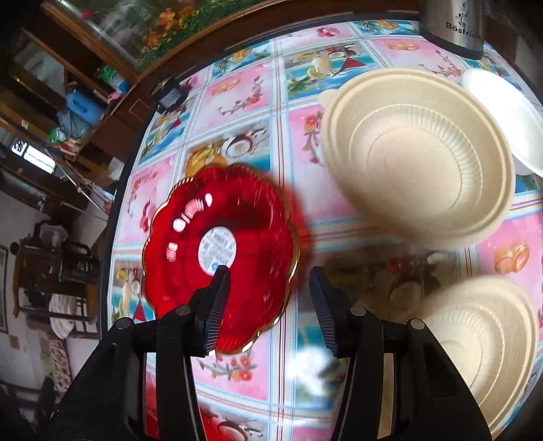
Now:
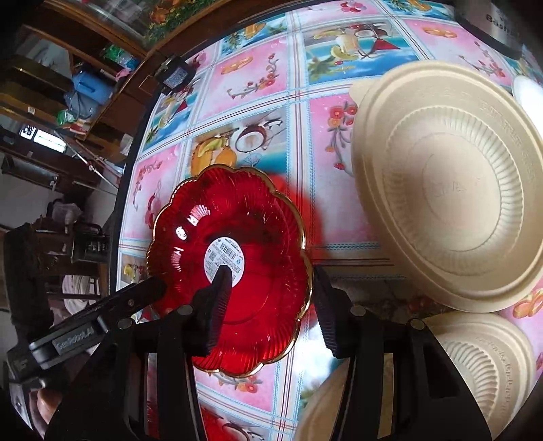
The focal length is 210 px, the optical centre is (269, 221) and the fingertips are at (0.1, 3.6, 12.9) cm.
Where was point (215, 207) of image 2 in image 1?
[208, 202]
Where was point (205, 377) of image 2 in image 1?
[198, 372]
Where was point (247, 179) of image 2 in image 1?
[238, 174]
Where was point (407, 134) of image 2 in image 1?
[369, 130]
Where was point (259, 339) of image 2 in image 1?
[251, 316]
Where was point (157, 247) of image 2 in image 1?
[152, 245]
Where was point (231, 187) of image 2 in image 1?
[223, 182]
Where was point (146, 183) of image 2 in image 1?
[141, 191]
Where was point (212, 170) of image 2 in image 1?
[207, 169]
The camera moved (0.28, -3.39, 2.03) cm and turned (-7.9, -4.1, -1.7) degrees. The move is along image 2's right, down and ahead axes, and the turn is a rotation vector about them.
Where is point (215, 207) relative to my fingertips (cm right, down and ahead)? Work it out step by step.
Match in image 1: (208, 202)
Lens distortion: small
Without the rotation = (208, 202) rotated by (7.9, 4.1, 1.7) degrees = (224, 171)
Shift in y = 171 - 207 = -36 px
Pixels from centre = 171 - 221 = -50 px
Depth = (focal length * move down - pixels from centre * move ahead) / shift = (210 * (-3.39) - (-50) * 2.03) / (-36) = (-711.9 - (-101.5)) / (-36) = -610.4 / (-36) = 17.0 cm
Right of the camera = (x - centre x) * depth / focal length = (215 - 269) * 17.0 / 210 = -4.4 cm
Down from the camera = (y - centre y) * depth / focal length = (207 - 221) * 17.0 / 210 = -1.1 cm
From the fingertips = (right, down, depth) - fingertips = (-4.4, -1.1, 17.0) - (0.1, 3.6, 12.9) = (-4.5, -4.7, 4.1) cm
Between the fingers? no
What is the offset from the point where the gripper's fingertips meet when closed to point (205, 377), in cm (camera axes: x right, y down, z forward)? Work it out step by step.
Match in image 1: (198, 372)
Lens distortion: too large to triangulate
Depth ≈ 15.5 cm
Right of the camera ≈ -6.2 cm
Down from the camera ≈ 15.1 cm
From the fingertips = (right, down, depth) - fingertips = (-6.2, 15.1, 15.5) - (0.1, 3.6, 12.9) = (-6.3, 11.5, 2.6) cm
Between the fingers? no
